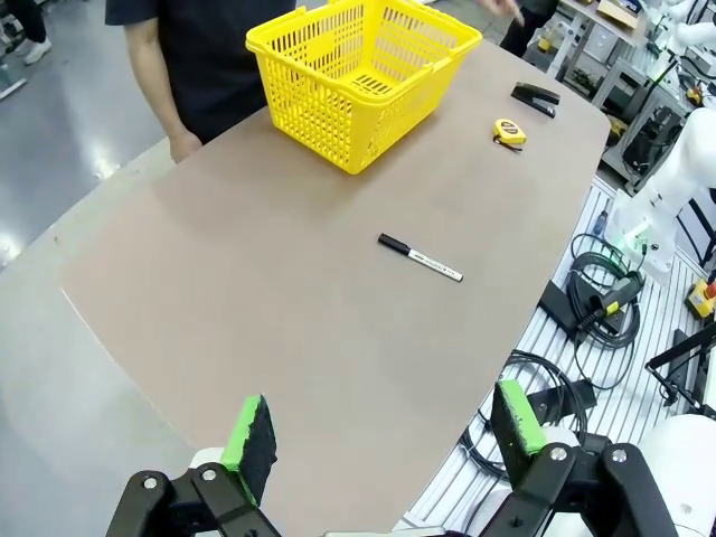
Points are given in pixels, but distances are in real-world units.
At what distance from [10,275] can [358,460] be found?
1812mm

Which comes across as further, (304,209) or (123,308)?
(304,209)

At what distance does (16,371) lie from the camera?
1163 mm

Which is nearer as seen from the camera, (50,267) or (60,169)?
(50,267)

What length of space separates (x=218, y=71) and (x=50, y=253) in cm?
131.1

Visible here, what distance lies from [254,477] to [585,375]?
76.8 cm

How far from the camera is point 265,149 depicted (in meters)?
0.66

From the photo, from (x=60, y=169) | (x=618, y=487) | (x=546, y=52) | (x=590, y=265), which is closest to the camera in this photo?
(x=618, y=487)

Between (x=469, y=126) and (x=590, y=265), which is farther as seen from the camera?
(x=590, y=265)

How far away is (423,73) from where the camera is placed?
20.31 inches

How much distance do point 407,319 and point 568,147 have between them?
594mm

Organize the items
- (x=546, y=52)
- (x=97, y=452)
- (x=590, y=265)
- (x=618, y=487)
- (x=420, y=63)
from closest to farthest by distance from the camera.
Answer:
(x=618, y=487) < (x=420, y=63) < (x=590, y=265) < (x=97, y=452) < (x=546, y=52)

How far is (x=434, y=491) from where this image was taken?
0.56 meters

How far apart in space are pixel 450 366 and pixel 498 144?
0.48 m

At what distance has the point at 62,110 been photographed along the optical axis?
1914mm

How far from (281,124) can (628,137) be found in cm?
221.4

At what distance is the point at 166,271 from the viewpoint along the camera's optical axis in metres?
0.53

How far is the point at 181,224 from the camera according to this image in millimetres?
569

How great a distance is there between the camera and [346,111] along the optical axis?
0.52 m

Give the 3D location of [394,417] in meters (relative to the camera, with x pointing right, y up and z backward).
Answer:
(0.047, -0.179, -0.476)

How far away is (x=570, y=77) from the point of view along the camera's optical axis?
2.68 meters

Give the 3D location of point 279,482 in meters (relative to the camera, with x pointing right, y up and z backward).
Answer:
(-0.089, -0.243, -0.419)

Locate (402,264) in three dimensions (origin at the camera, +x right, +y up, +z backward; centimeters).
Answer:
(6.6, 1.1, -58.5)
